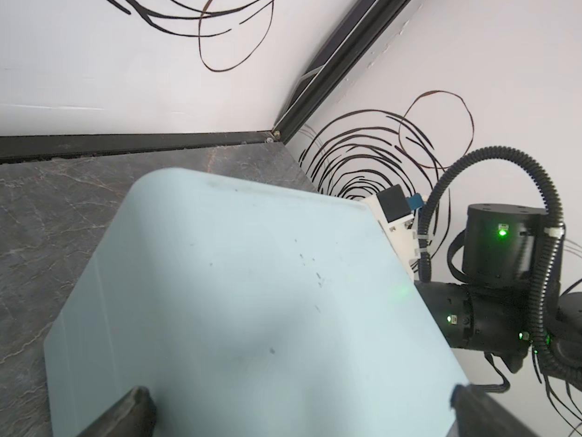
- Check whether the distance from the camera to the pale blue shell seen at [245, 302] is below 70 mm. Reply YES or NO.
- NO
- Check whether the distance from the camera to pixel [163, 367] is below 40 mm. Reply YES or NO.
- NO
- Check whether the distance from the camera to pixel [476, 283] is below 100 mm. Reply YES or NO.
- NO
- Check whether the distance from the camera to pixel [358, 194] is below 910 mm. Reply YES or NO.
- YES
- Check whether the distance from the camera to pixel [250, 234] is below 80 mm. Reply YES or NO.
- NO
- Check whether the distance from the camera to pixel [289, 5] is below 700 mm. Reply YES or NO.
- YES
